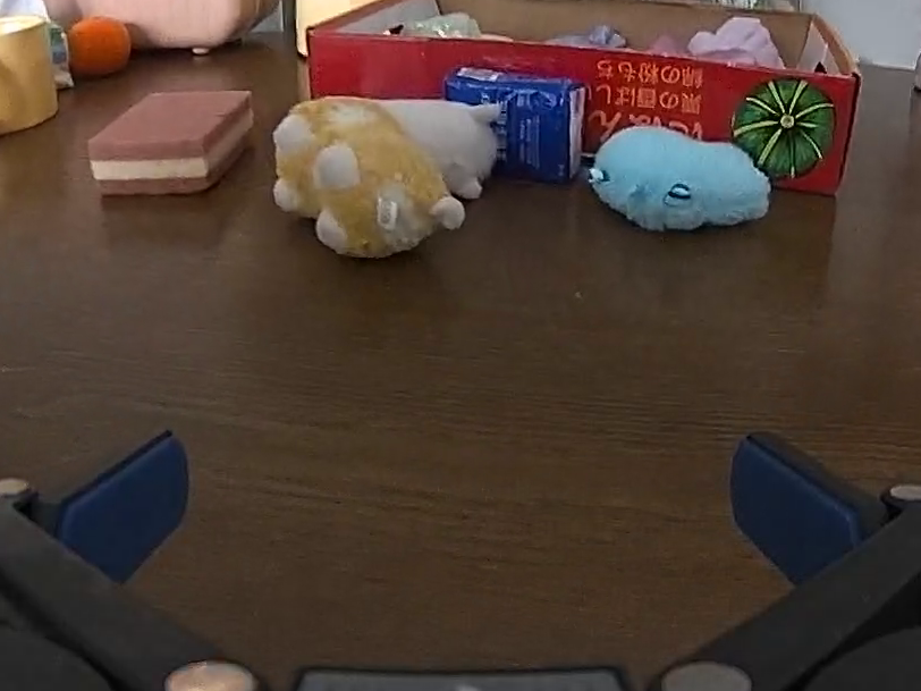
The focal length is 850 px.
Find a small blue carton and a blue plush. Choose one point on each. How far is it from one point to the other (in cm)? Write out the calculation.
Small blue carton: pixel (518, 119), depth ≈ 45.5 cm
Blue plush: pixel (675, 180), depth ≈ 39.2 cm
Gap across the image ≈ 7.9 cm
Depth gap = 45.5 - 39.2 = 6.3 cm
Straight-line distance = sqrt(gap across the image^2 + depth gap^2) = sqrt(7.9^2 + 6.3^2) = 10.1 cm
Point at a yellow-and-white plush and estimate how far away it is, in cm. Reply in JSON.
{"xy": [365, 174], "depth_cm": 35.1}
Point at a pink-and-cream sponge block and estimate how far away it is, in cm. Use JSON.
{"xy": [171, 141], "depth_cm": 44.2}
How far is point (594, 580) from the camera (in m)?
0.205
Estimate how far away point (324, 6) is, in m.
0.730
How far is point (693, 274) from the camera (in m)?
0.367
